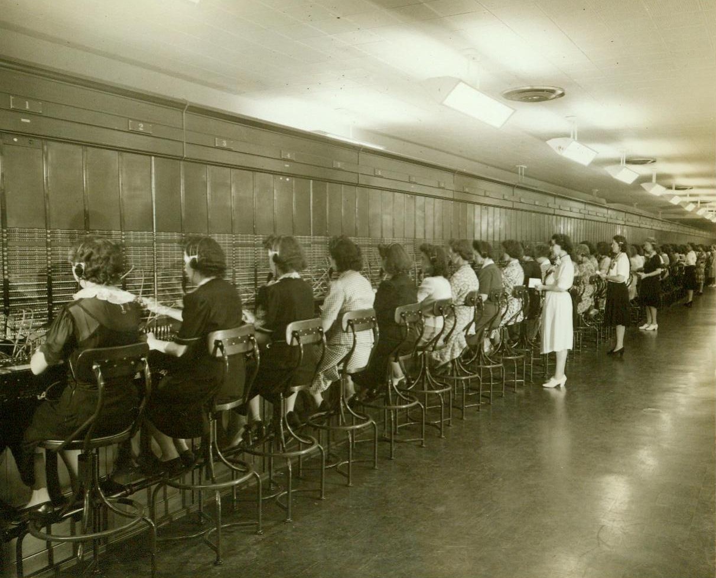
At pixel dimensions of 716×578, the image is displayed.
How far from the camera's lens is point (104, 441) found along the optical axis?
8.47 feet

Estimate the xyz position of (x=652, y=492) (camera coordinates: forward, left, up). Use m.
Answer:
(3.52, -1.70, -1.18)

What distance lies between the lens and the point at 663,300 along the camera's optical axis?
1402 cm

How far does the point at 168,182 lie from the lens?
182 inches

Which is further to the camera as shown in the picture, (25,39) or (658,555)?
(25,39)

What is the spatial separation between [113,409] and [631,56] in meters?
4.40

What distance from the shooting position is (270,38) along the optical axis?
4324 mm

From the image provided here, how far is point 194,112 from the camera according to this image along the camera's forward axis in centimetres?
484

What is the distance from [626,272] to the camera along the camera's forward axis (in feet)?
24.9

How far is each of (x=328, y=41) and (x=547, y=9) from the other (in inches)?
59.2

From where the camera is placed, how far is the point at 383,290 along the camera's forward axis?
4.41 m

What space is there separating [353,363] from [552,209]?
1049 centimetres

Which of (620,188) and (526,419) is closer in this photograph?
(526,419)

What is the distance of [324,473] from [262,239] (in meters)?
2.50

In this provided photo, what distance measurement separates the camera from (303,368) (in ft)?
11.2

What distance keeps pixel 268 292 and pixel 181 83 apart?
2877 mm

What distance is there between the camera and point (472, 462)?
4.06m

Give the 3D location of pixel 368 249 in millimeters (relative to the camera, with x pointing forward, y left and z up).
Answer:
(7203, -129, 465)

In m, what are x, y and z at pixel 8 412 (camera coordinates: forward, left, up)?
(2.80, 1.61, -0.57)

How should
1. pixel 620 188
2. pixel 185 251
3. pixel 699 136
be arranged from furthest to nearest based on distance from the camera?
pixel 620 188
pixel 699 136
pixel 185 251

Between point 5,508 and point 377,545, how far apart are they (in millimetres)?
1714

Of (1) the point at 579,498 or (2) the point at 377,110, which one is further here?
(2) the point at 377,110

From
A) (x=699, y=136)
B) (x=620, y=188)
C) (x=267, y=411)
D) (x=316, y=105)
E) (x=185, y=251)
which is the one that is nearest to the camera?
(x=185, y=251)
